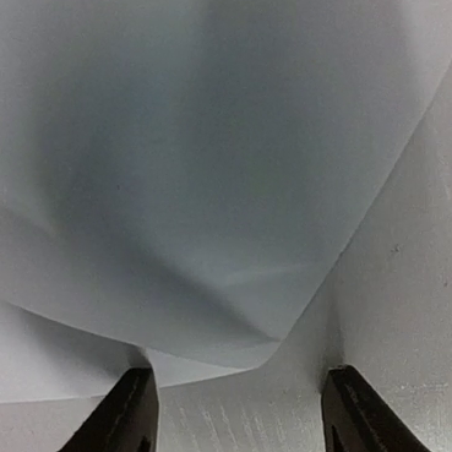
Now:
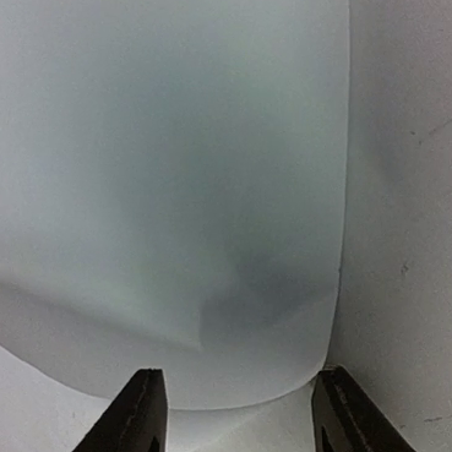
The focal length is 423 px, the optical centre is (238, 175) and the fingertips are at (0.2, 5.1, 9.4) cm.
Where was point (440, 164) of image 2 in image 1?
out of view
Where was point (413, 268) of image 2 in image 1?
[402, 252]
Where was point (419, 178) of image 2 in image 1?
[442, 177]
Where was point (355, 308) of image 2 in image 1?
[342, 274]
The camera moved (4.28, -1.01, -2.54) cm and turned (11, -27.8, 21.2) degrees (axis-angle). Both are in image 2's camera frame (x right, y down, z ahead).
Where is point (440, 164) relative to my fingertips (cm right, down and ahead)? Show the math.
Same point in image 1: out of view, so can't triangulate
Depth by eye: about 7.9 cm
Right of the camera: about 4.1 cm
Down from the camera: about -0.2 cm
Offset = (right, down, depth) - fingertips = (4.1, -0.2, 7.9) - (0.2, 5.1, 9.4) = (3.9, -5.3, -1.5) cm
If I closed now, would that point be between the fingertips? no
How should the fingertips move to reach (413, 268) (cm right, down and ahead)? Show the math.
Same point in image 1: (402, 252)
Lens distortion: significant, but it mostly cancels in the depth
With the camera's turn undone = (402, 252) rotated by (-11, 27.8, -21.2) degrees = (791, 244)
Disparity in x = 791 - 413 = 378 px
Pixels from centre = 791 - 238 = 553 px
Depth = (focal length * move right - pixels from centre * move ahead) / disparity = (423 * 4.28 - 553 * (-2.54)) / 378 = (1810.44 - (-1404.62)) / 378 = 3215.06 / 378 = 8.5 cm
Right of the camera: about 3.8 cm
Down from the camera: about 2.0 cm
Offset = (right, down, depth) - fingertips = (3.8, 2.0, 8.5) - (0.2, 5.1, 9.4) = (3.6, -3.1, -0.9) cm
If I closed now, would that point be between the fingertips? no
